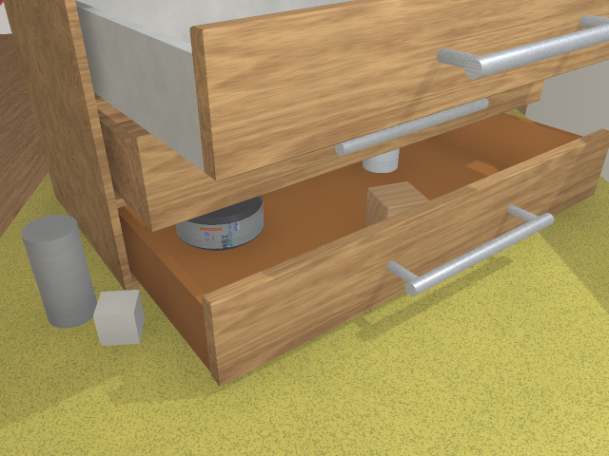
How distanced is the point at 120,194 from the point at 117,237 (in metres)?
0.036

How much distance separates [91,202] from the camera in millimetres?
457

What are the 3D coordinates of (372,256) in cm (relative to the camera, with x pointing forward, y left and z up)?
(40.1, -4.9, -2.1)

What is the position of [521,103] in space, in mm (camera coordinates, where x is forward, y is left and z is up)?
(586, -226, 131)

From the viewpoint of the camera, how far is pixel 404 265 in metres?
0.431

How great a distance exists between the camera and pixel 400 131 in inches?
17.04

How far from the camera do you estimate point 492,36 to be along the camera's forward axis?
0.341 m

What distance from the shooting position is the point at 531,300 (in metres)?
0.454

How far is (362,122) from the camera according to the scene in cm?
30.4

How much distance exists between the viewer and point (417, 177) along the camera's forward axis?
2.050 feet

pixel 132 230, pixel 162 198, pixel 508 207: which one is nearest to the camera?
pixel 162 198

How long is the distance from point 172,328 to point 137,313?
0.032 metres

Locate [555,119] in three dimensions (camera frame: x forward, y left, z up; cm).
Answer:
(93.4, -41.4, 18.1)

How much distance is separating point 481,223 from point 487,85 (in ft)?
0.487

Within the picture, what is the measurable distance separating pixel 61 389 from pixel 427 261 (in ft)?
0.960

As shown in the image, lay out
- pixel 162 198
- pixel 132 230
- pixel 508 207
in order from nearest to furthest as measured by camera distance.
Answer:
pixel 162 198 → pixel 132 230 → pixel 508 207

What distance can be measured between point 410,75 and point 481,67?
0.038 metres

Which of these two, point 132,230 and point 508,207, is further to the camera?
point 508,207

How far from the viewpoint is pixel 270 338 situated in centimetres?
37.0

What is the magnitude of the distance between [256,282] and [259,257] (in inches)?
5.70

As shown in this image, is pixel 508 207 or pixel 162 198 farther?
pixel 508 207

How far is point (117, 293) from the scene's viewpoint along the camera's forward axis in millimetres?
409
